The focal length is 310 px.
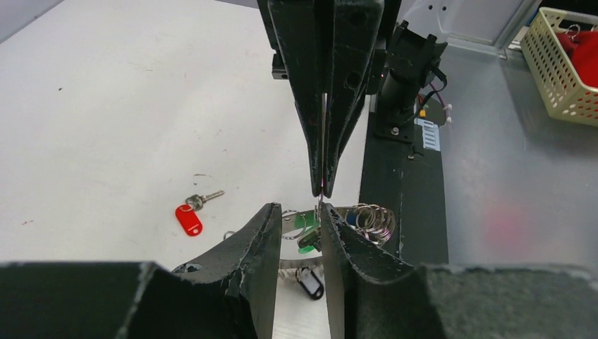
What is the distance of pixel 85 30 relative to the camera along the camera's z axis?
59.5 cm

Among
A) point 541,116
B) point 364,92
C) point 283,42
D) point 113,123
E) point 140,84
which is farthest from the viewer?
point 541,116

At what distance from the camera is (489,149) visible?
0.540 m

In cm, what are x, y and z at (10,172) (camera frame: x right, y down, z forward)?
(-39.6, 0.0, 40.9)

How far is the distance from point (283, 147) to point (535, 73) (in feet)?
1.946

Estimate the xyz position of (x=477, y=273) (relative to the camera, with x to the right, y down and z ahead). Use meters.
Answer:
(0.019, 0.011, 0.033)

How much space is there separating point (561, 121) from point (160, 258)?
0.757 metres

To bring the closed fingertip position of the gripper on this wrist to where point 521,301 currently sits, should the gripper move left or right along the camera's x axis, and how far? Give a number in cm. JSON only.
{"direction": "right", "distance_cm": 2.4}

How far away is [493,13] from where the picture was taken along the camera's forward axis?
2.230ft

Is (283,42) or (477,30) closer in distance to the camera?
(283,42)

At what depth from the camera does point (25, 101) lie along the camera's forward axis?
479 mm

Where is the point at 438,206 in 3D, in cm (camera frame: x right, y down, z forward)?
(20.2, 5.1, 45.8)

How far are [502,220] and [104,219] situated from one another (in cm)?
56.0

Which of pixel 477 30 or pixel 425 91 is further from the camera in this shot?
pixel 477 30

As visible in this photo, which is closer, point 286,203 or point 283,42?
point 283,42

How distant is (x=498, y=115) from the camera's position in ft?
1.947

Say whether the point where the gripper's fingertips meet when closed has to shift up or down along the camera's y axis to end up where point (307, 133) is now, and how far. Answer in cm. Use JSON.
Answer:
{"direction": "up", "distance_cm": 4.2}

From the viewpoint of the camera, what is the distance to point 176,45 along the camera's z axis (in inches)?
23.68

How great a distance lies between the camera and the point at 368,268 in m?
0.073

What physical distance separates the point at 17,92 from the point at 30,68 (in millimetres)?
62

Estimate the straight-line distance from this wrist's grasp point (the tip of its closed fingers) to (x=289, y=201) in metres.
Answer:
0.290

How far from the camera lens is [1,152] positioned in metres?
0.424

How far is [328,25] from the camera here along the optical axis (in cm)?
15.7

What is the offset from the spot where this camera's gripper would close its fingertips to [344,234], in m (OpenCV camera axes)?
(0.015, 0.002, -0.047)

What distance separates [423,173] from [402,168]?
35mm

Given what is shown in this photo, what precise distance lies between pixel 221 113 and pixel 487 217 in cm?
45.4

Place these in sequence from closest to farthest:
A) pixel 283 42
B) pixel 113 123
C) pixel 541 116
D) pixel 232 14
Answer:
pixel 283 42 → pixel 113 123 → pixel 541 116 → pixel 232 14
